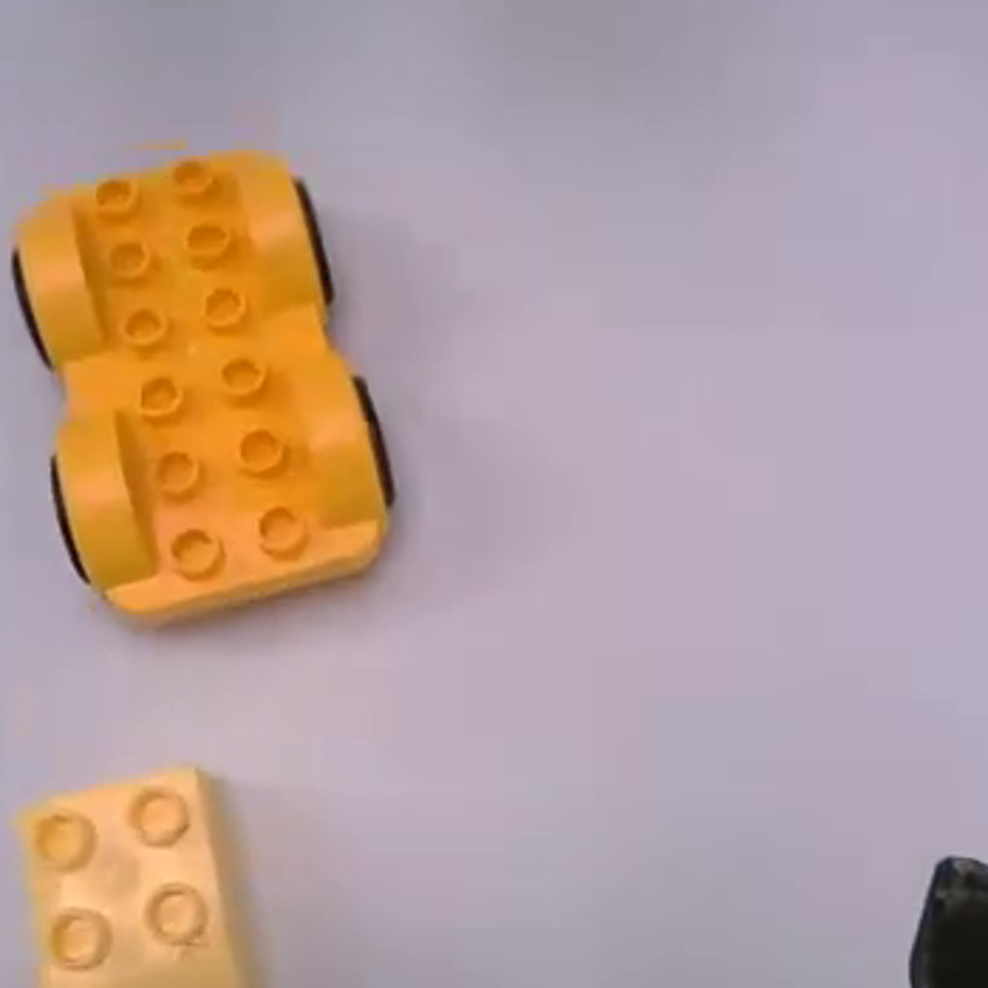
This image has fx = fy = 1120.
depth of the block at 131,864
(in centimetres) Leave out the unit.
Answer:
18.2
Which way, and how far, should the hand shift sideways to be centered on the block at 131,864? (in centimetres) Leave out the unit. Count left as positive.
Answer:
+4.0
